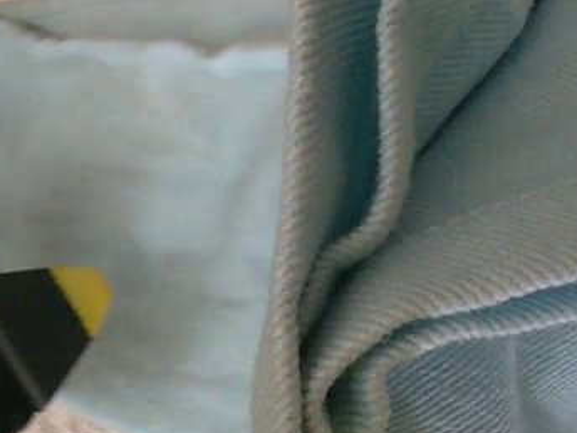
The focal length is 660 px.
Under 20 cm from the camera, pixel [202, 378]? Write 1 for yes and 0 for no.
0

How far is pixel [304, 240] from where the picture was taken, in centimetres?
about 7.7 cm

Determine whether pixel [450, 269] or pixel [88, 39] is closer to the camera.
pixel [450, 269]

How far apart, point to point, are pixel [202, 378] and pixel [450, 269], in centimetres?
about 29.5 cm

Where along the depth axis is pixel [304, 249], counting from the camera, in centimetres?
about 7.7 cm

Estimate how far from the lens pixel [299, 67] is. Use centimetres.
about 7.5 cm

